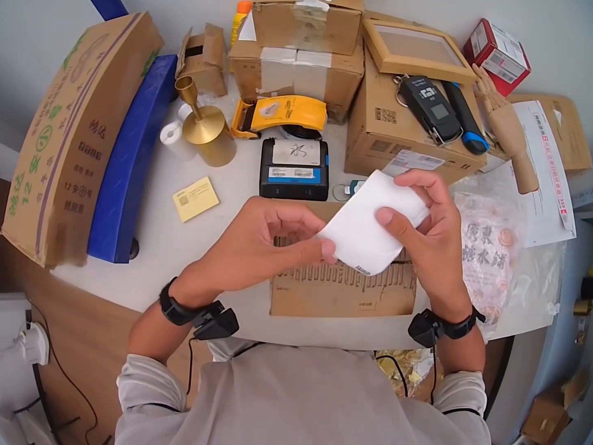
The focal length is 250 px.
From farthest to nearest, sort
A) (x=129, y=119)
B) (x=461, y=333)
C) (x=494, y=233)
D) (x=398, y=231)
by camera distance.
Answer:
(x=494, y=233) → (x=129, y=119) → (x=461, y=333) → (x=398, y=231)

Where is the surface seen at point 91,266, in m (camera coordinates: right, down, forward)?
(-0.420, 0.093, 0.383)

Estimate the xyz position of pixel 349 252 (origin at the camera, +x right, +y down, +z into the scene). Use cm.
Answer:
(5.1, 2.9, 23.7)

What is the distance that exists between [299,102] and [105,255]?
398 millimetres

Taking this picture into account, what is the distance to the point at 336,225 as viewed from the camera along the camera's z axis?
23.1 cm

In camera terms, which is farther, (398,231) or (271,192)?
(271,192)

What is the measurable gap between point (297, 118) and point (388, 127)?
147mm

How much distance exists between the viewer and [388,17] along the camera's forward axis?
0.33 meters

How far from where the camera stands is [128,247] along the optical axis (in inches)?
13.68

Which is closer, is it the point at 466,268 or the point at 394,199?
the point at 394,199

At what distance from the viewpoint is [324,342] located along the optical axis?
407 millimetres

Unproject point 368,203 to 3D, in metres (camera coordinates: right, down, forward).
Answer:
(0.068, -0.017, 0.232)

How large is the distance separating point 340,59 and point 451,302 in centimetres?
35.5

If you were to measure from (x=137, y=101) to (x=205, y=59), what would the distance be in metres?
0.14

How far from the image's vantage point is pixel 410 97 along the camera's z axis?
0.931 feet

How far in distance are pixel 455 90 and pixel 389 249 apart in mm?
285

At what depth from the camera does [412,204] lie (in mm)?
241

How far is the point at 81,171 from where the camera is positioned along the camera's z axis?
26.6 cm

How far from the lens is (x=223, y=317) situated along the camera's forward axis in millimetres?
267

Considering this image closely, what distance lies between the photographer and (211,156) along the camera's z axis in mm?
416

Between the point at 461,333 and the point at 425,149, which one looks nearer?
the point at 461,333

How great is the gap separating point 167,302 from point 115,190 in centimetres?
21.8

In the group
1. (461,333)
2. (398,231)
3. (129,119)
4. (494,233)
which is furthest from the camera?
(494,233)
